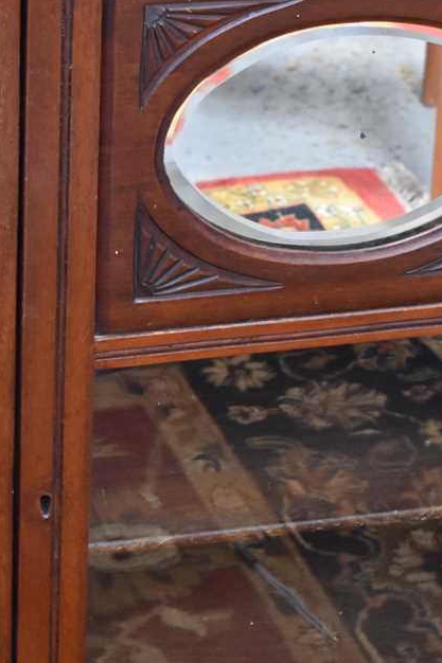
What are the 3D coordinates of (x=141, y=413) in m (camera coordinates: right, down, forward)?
(-0.06, 0.06, 1.35)

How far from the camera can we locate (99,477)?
4.45 feet

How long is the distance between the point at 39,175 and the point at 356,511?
413 millimetres

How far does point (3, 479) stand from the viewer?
4.35 ft

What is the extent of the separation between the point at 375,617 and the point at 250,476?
0.57ft

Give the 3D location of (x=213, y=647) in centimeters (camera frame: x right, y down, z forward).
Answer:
(-1, 24, 150)

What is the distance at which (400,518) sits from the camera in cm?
149

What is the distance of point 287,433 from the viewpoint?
1442mm

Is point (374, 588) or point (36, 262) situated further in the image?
point (374, 588)

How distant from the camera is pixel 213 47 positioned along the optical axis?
1208 mm

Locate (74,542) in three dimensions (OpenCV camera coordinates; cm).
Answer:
(-10, 15, 137)

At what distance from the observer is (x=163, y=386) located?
1.35 metres

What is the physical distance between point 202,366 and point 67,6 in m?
0.29

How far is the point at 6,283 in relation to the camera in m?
1.25

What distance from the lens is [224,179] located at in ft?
4.33

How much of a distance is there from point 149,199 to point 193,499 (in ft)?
0.92

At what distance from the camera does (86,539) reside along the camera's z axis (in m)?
1.38

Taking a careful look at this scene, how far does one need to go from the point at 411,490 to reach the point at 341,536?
0.06 m

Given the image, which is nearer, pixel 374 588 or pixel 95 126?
pixel 95 126

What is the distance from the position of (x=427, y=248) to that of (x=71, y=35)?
0.99 feet

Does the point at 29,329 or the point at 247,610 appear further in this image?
the point at 247,610
